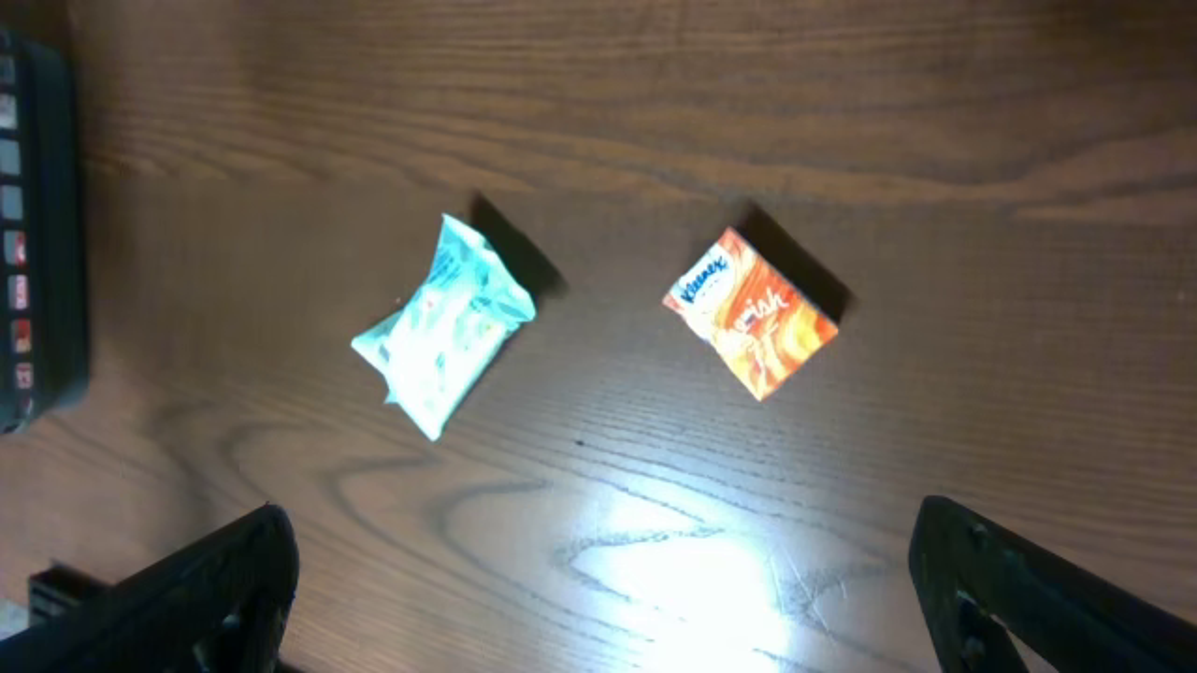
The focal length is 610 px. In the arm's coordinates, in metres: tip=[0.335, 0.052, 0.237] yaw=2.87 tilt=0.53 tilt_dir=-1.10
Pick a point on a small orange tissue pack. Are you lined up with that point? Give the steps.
Small orange tissue pack: at (745, 309)
Going straight down, the gripper lands at: (757, 387)
Gap right in the image ≈ -0.006 m
Gap up in the image ≈ 0.038 m
Image right, in the arm's axes = (cos(yaw), sin(yaw)) = (cos(2.87), sin(2.87)) = (-0.963, 0.268)
Image up, in the arm's axes = (-sin(yaw), cos(yaw)) = (-0.268, -0.963)
Move = gap right × image right + gap up × image up = -0.006 × (-0.963, 0.268) + 0.038 × (-0.268, -0.963) = (-0.004, -0.038) m
Goal = tip + move = (0.335, 0.052) + (-0.004, -0.038) = (0.331, 0.014) m
Length of the move = √((-0.004)² + (-0.038)²) = 0.038 m
Lined up (within 0.02 m)? 0.038 ≥ 0.02, so no
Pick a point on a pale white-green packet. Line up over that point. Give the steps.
Pale white-green packet: at (431, 346)
Going straight down, the gripper lands at: (757, 387)
Gap right in the image ≈ -0.192 m
Gap up in the image ≈ 0.013 m
Image right, in the arm's axes = (cos(yaw), sin(yaw)) = (cos(2.87), sin(2.87)) = (-0.963, 0.268)
Image up, in the arm's axes = (-sin(yaw), cos(yaw)) = (-0.268, -0.963)
Move = gap right × image right + gap up × image up = -0.192 × (-0.963, 0.268) + 0.013 × (-0.268, -0.963) = (0.181, -0.064) m
Goal = tip + move = (0.335, 0.052) + (0.181, -0.064) = (0.516, -0.012) m
Length of the move = √(0.181² + (-0.064)²) = 0.192 m
Lined up to begin with (within 0.02 m)? 0.192 ≥ 0.02, so no
